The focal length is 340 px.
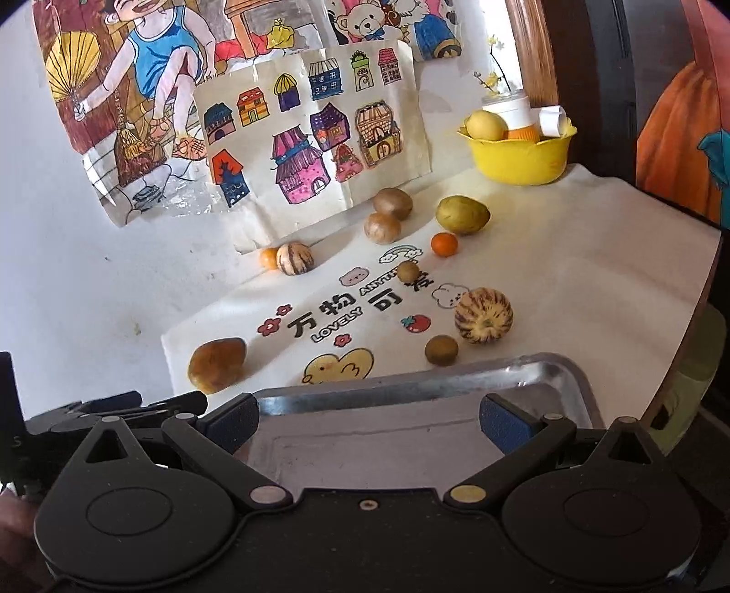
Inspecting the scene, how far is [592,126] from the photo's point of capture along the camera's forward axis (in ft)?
1.85

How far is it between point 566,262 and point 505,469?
1.219ft

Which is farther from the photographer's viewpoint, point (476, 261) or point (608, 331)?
point (476, 261)

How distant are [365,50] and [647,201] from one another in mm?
513

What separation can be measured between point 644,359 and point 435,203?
40.6 cm

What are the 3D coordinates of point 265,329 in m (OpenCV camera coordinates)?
(-0.127, 0.018, 0.409)

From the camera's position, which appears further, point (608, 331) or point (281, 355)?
point (281, 355)

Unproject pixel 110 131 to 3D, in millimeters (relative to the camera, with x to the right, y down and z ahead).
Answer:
(-328, -233, 293)

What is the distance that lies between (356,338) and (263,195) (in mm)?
261

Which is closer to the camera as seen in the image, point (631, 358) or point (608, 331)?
point (631, 358)

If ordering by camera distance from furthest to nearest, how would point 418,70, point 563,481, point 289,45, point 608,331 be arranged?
point 418,70 → point 289,45 → point 608,331 → point 563,481

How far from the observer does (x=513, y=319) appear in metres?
0.29

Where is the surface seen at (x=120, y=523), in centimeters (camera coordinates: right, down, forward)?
(-4.2, 3.6, 3.8)

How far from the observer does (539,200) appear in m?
0.47

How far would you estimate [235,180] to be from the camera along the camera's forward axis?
42.6 centimetres

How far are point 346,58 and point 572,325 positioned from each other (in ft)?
1.54

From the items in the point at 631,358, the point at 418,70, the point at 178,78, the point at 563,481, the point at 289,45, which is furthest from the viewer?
the point at 418,70

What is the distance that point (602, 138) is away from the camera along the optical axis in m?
0.60

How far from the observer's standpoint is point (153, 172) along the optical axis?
36.0 centimetres

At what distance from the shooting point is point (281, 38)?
0.35 metres

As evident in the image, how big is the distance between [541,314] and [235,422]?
30.3 centimetres

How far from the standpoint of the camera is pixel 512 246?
0.41 meters

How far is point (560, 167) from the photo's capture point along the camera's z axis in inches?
18.49
